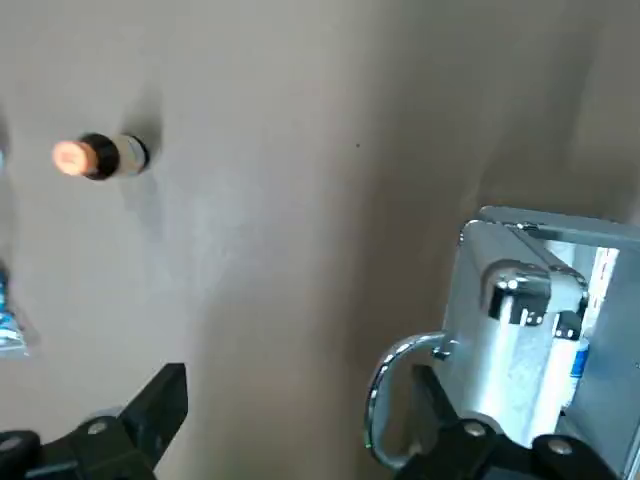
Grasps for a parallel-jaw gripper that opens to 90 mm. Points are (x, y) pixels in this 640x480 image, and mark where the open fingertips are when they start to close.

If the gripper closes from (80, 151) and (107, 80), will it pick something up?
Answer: No

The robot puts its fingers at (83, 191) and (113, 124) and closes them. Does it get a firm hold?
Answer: Yes

